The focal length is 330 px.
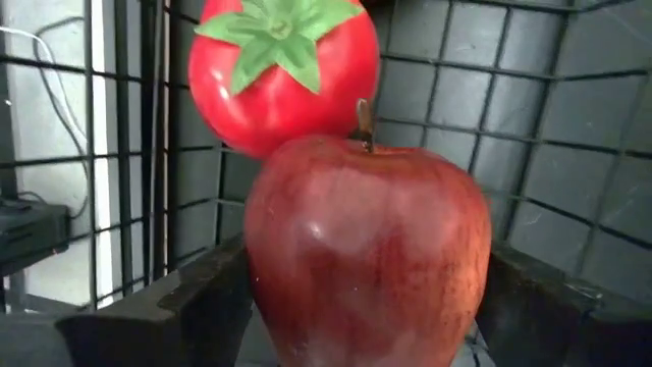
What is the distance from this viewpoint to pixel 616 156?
0.503ft

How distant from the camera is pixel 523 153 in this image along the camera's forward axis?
159 mm

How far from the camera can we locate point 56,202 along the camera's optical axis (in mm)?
1141

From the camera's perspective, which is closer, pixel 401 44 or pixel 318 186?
pixel 318 186

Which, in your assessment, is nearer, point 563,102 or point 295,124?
point 295,124

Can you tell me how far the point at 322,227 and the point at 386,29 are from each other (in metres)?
0.123

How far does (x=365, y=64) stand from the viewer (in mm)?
108

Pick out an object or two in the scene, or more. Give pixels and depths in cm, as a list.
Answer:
- red apple [367,256]: 6.6 cm

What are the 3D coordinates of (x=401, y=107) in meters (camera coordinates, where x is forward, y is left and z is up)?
(0.161, -0.036, 0.039)

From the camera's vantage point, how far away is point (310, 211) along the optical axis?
0.069 m

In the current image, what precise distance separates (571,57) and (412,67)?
0.070 meters

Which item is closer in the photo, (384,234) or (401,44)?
(384,234)

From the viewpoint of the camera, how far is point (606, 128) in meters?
0.151

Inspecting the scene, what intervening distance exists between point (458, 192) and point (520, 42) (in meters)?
0.116

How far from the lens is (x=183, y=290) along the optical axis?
6.6 cm

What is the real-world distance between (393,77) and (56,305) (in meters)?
1.549

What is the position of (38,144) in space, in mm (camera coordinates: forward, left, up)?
(1134, 1010, 147)

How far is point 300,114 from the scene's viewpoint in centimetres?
10.5
